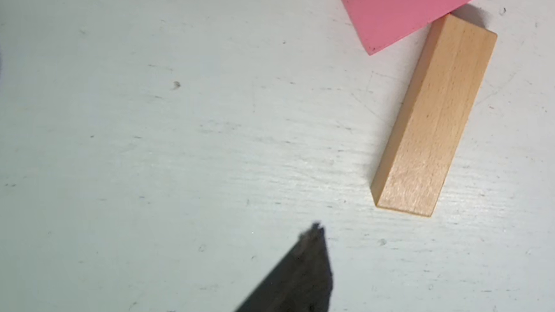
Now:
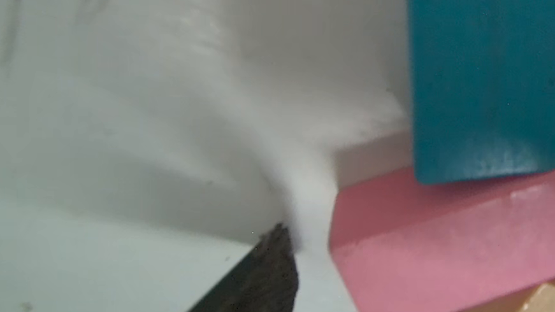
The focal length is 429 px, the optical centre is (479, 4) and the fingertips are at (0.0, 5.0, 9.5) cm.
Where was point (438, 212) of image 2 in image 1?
out of view
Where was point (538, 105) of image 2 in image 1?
out of view
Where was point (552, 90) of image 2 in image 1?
out of view
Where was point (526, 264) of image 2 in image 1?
[437, 1]
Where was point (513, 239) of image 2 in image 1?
out of view
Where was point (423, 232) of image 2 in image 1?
out of view
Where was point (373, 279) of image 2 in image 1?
[363, 13]
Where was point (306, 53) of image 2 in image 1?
out of view
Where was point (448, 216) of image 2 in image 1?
out of view
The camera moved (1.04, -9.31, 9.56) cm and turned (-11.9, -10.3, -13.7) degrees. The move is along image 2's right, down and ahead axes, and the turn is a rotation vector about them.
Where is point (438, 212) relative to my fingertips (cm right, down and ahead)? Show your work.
Match in image 1: out of view, so can't triangulate
Depth by eye ≈ 8.4 cm
Right of the camera ≈ -0.8 cm
Down from the camera ≈ 3.8 cm
Offset = (right, down, depth) − fingertips = (-0.8, 3.8, 8.4) − (0.0, 5.0, 9.5) = (-0.8, -1.2, -1.1) cm
Between the fingers? maybe
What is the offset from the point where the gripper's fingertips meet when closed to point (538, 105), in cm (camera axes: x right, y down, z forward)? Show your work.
Match in image 1: out of view, so can't triangulate
Depth by eye ≈ 7.8 cm
Right of the camera = (x − centre x) × depth / focal length = (538 − 479) × 7.8 / 429 = 1.1 cm
Down from the camera = (y − centre y) × depth / focal length = (105 − 4) × 7.8 / 429 = 1.8 cm
Offset = (right, down, depth) − fingertips = (1.1, 1.8, 7.8) − (0.0, 5.0, 9.5) = (1.1, -3.2, -1.7) cm
Between the fingers? no
